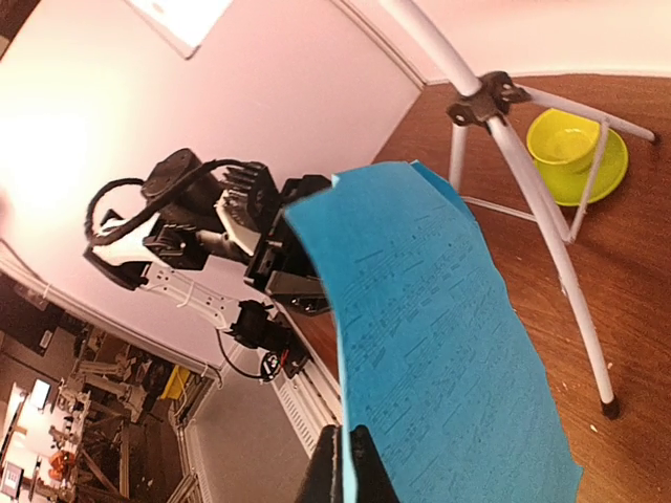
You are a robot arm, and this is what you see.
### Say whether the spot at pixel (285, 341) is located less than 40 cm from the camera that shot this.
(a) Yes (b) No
b

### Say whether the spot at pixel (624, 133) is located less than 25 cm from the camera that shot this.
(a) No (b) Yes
a

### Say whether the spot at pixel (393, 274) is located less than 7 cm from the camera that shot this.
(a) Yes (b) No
b

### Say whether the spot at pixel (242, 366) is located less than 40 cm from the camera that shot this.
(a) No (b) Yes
a

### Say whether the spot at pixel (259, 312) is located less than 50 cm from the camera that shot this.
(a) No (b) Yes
a

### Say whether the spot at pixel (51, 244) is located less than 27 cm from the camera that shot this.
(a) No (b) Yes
a

